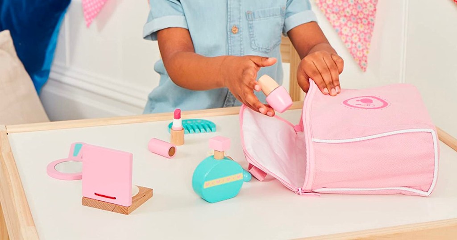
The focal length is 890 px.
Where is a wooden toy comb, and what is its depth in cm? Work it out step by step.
Location: (196, 126)
Opposite edges: (168, 126), (215, 126)
Size in the image = 215 - 168 = 47 px
True size ~ 7.8 cm
Distance = focal length * true size / size in the image = 890 * 7.8 / 47 = 147.7 cm
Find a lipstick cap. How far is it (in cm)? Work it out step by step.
Location: (162, 148)
Opposite edges: (148, 143), (175, 152)
Size in the image = sqrt((175 - 148)**2 + (152 - 143)**2) = 28 px
True size ~ 4.4 cm
Distance = focal length * true size / size in the image = 890 * 4.4 / 28 = 139.9 cm
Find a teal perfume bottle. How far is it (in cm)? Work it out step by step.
Location: (219, 174)
Opposite edges: (214, 202), (224, 137)
Size in the image = sqrt((224 - 214)**2 + (202 - 137)**2) = 66 px
True size ~ 8.8 cm
Distance = focal length * true size / size in the image = 890 * 8.8 / 66 = 118.7 cm
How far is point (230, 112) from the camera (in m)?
1.572
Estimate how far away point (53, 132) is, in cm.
145.8
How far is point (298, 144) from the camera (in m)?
1.359
